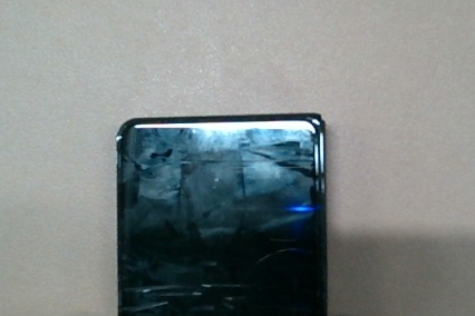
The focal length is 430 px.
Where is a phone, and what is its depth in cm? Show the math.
Position in the image: (224, 269)
Endpoints: (118, 279), (326, 277)
Apparent size = √((326 - 118)² + (279 - 277)²) = 208 px
Actual size ≈ 7.0 cm
Depth = focal length · actual size / apparent size = 430 · 7.0 / 208 = 14.5 cm
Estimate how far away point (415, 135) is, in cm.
15.5
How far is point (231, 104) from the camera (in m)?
0.157
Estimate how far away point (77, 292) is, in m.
0.160
